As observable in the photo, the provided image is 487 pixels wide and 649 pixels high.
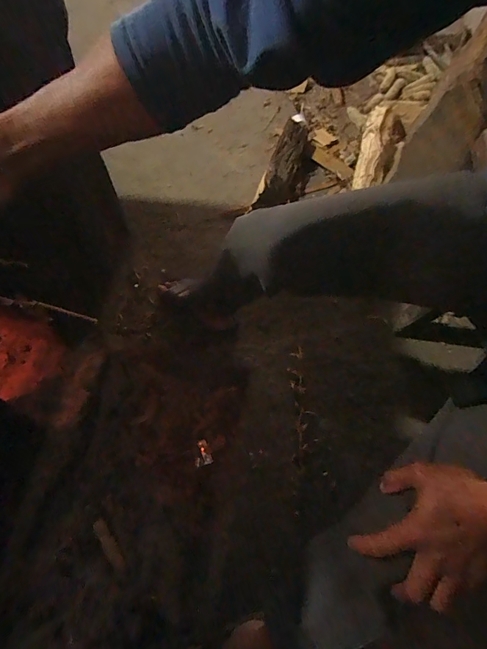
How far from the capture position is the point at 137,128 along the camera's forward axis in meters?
0.322

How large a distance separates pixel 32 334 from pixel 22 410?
18.6 centimetres

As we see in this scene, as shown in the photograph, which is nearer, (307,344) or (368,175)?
(307,344)

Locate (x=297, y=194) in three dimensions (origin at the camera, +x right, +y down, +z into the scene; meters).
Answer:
(0.173, -0.437, 1.186)

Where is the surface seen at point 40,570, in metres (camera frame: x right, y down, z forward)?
(-0.459, 0.554, 0.721)

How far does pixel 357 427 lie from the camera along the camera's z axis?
2.755ft

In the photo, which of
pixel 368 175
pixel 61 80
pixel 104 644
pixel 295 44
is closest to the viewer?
pixel 295 44

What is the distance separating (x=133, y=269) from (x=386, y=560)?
904 millimetres

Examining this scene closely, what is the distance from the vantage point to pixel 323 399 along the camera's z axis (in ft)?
2.902

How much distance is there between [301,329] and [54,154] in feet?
2.448

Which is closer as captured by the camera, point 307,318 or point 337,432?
point 337,432

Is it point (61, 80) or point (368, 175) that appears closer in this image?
point (61, 80)

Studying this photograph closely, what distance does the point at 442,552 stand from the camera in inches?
14.27

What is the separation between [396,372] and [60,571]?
93.1cm

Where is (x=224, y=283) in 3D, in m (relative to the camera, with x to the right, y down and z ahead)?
(-0.061, -0.114, 0.969)

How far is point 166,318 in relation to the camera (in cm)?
91.9

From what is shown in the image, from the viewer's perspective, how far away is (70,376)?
83.6 cm

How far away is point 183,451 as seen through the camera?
0.949 meters

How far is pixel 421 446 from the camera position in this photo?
44.2 cm

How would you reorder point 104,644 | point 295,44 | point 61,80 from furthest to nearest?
point 104,644, point 61,80, point 295,44

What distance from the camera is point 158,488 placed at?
89.5 centimetres

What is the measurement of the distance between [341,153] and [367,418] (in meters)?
0.891

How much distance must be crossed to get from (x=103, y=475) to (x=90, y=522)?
0.361ft
